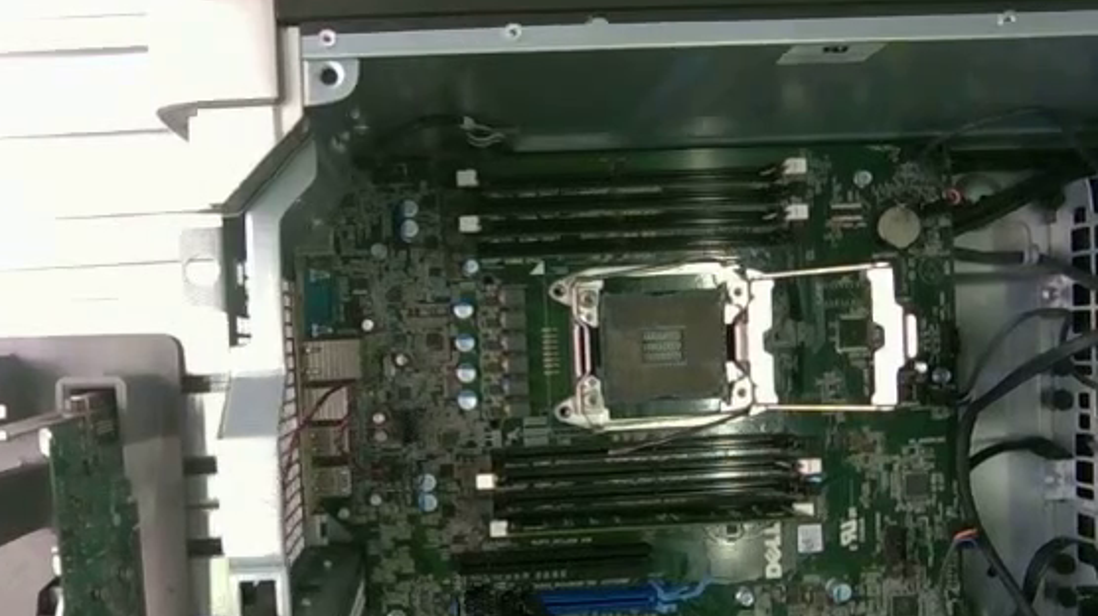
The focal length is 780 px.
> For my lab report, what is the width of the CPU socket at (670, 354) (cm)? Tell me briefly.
The width across the CPU socket at (670, 354) works out to 6.9 centimeters.
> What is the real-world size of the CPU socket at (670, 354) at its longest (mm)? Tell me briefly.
In real life, the CPU socket at (670, 354) is about 141 millimeters long.
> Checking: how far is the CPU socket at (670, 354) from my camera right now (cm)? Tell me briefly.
The distance between the lens and the CPU socket at (670, 354) is 36.1 centimeters.
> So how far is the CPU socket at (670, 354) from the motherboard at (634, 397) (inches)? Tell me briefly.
Going straight from the CPU socket at (670, 354) to the motherboard at (634, 397) covers 1.0 inches.
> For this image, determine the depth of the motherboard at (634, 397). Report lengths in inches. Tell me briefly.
The z-distance from the camera to the motherboard at (634, 397) is 14.2 inches.
